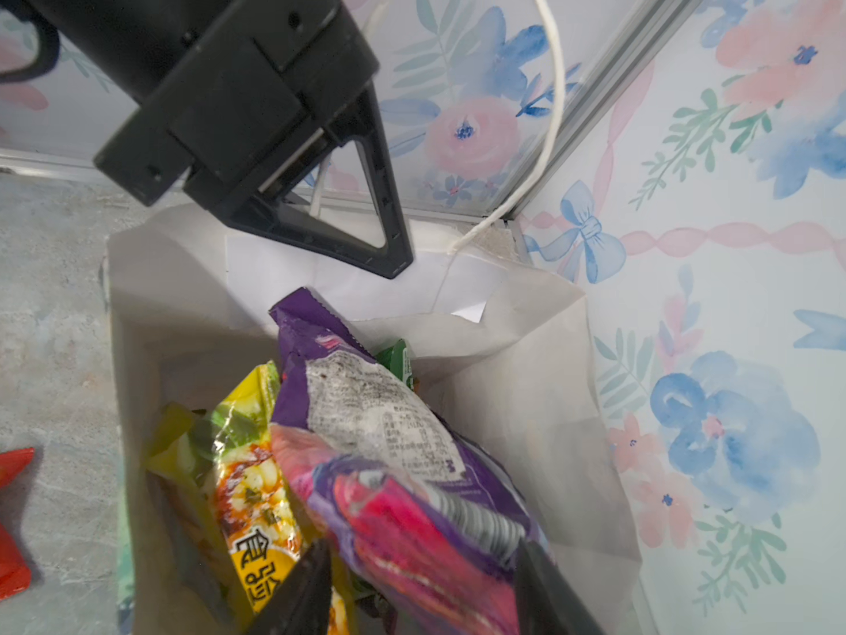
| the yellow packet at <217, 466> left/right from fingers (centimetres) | left by 7 |
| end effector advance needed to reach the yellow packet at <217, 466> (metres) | 0.05 |
